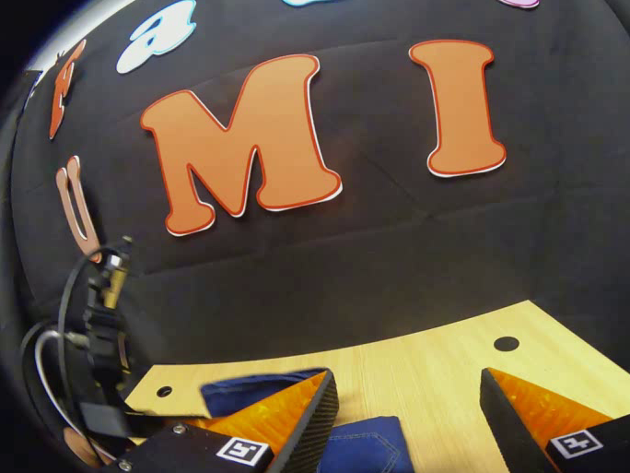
How far away from the viewer does the spot at pixel (x=443, y=317) sit (cm)?
58.0
If I drew a straight line from the spot at pixel (x=380, y=309) to the spot at pixel (x=597, y=393), how long would it be (cm)?
46.1
Estimate the real-world distance between the spot at pixel (x=443, y=317) and the spot at pixel (x=416, y=336). [cm]
7.6
Is the separation between the spot at pixel (x=380, y=309) and the camera under 43 cm?
No.
depth from camera for the spot at pixel (x=597, y=393)
[cm]
23.5
